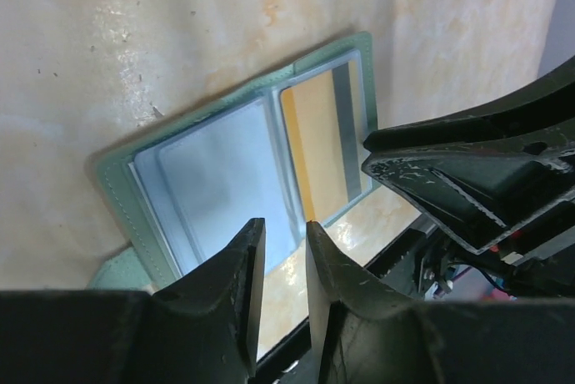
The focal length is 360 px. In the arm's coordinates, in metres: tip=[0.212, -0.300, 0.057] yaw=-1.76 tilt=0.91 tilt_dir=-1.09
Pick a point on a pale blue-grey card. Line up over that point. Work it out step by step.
Pale blue-grey card: pixel (223, 179)
Where the gripper would land: (234, 207)
Offset right in the image ≈ -0.005 m
Offset up in the image ≈ 0.015 m
Image right, in the arm's axes = (cos(yaw), sin(yaw)) = (cos(-1.76), sin(-1.76)) = (-0.188, -0.982)
Image up, in the arm's axes = (-sin(yaw), cos(yaw)) = (0.982, -0.188)
Move = offset right × image right + offset up × image up = -0.005 × (-0.188, -0.982) + 0.015 × (0.982, -0.188) = (0.016, 0.002) m
New position = tip + move = (0.212, -0.300) + (0.016, 0.002) = (0.228, -0.298) m
Distance to move = √(0.016² + 0.002²) = 0.016 m
Already lined up (within 0.02 m)? 0.016 < 0.02, so yes
